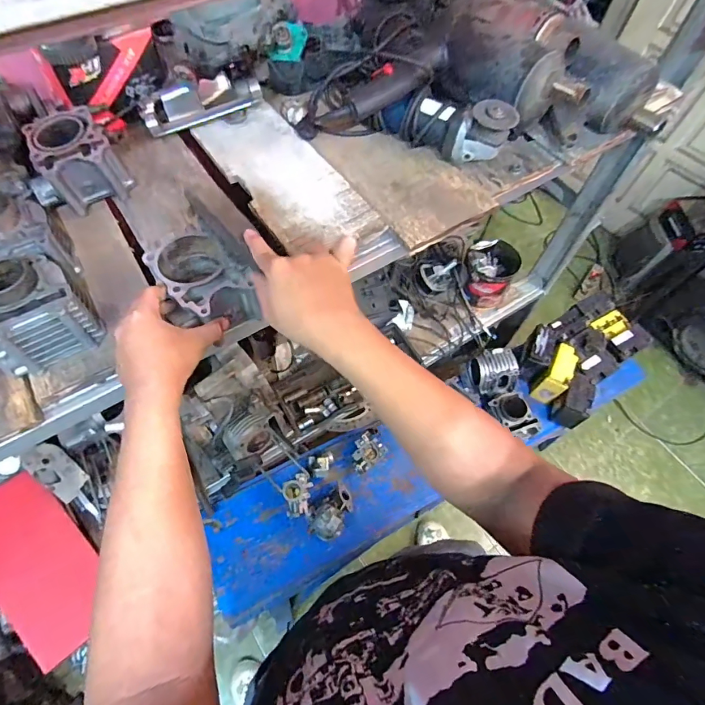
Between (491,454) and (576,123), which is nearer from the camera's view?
(491,454)

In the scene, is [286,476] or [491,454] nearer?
[491,454]

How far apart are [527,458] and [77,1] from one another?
0.454 meters

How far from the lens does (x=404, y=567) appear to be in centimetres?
44.4

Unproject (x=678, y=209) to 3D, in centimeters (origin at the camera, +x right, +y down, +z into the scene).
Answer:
(120.9, -52.9, 160.6)

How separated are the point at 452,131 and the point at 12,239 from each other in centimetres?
62.1

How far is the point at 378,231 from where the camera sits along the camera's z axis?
63.6 cm

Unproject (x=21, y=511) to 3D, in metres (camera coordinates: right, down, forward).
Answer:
(-0.710, 0.342, 0.914)

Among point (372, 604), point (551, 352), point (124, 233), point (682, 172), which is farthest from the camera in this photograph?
point (682, 172)

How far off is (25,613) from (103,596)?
776 millimetres

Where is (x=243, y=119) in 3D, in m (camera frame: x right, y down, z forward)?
(-0.187, -0.397, 0.745)

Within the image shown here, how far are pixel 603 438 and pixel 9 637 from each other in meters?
1.766

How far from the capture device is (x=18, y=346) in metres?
0.466

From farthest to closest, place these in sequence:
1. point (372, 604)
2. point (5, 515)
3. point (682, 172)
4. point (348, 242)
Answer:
1. point (682, 172)
2. point (5, 515)
3. point (348, 242)
4. point (372, 604)

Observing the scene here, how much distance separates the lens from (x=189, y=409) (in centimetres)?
83.7

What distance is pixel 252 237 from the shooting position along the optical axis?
465 millimetres

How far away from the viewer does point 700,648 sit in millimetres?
204

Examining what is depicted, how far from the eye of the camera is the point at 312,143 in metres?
0.730

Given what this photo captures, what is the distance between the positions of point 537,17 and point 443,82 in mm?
166

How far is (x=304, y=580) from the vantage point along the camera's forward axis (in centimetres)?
93.4

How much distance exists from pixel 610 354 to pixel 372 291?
656 mm

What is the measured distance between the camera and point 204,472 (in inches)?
41.19

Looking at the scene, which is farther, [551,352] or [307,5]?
[551,352]
